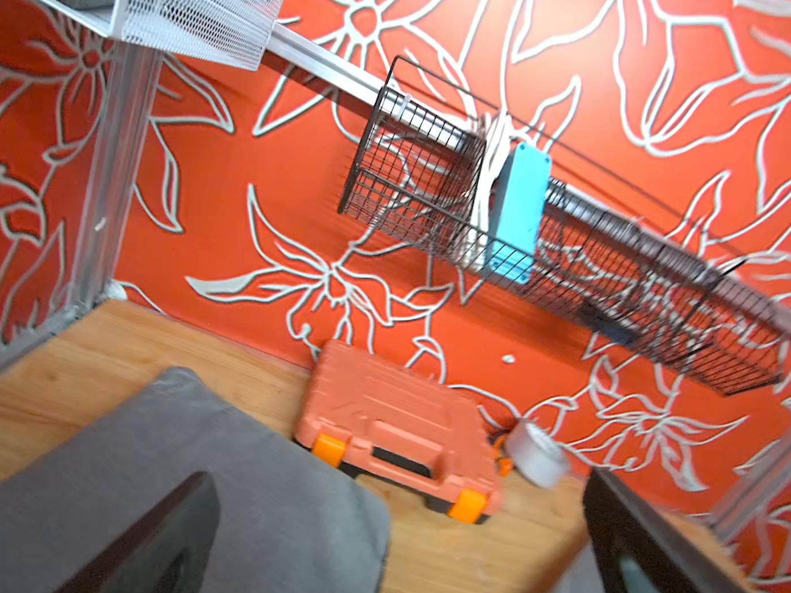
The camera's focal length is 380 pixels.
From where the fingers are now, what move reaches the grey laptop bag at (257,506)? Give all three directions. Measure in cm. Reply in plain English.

12.5 centimetres left, 24.9 centimetres down and 16.3 centimetres forward in the hand's frame.

